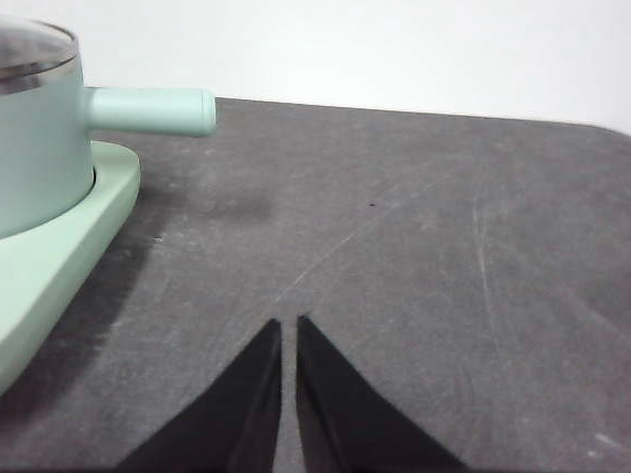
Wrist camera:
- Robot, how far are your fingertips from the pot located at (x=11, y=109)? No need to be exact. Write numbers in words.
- nine inches
